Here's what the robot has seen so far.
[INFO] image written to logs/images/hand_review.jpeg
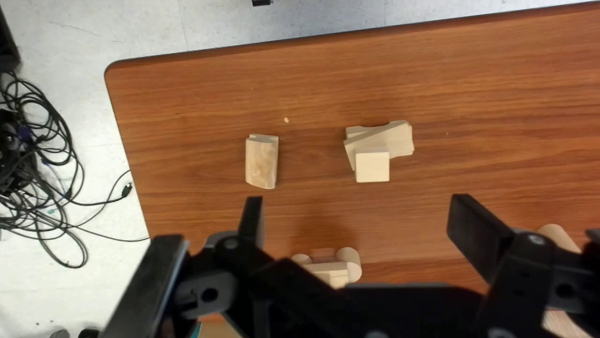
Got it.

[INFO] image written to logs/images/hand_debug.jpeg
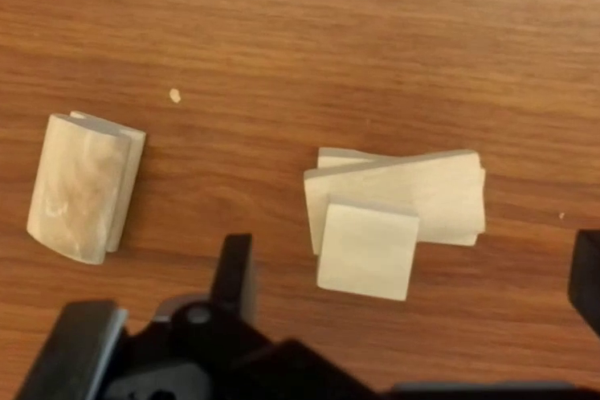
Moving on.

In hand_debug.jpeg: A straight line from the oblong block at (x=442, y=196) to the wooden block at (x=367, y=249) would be 35 millimetres long.
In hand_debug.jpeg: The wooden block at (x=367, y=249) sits 217 millimetres from the camera.
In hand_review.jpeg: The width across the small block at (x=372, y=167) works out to 33 millimetres.
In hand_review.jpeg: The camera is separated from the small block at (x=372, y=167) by 339 millimetres.
